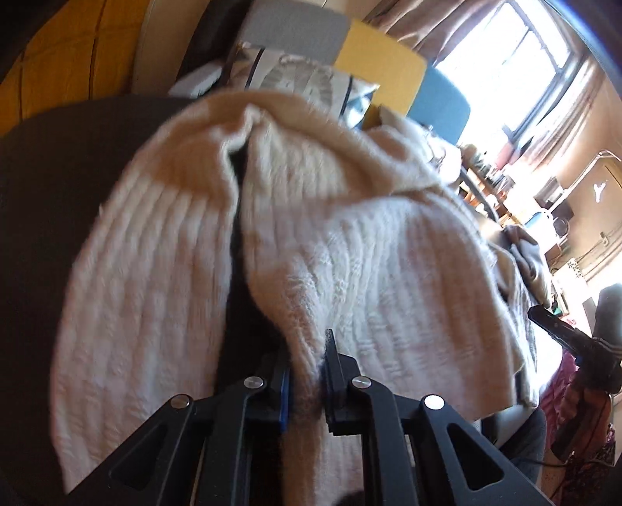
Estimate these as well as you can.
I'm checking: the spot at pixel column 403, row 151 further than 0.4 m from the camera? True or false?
false
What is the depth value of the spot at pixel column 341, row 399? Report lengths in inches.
2.7 in
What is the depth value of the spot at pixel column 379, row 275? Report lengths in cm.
16.3 cm
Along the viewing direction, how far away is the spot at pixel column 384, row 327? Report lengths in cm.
14.5 cm
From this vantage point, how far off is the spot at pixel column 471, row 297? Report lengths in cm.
18.0 cm
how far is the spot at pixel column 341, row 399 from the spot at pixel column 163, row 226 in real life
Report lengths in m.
0.139 m
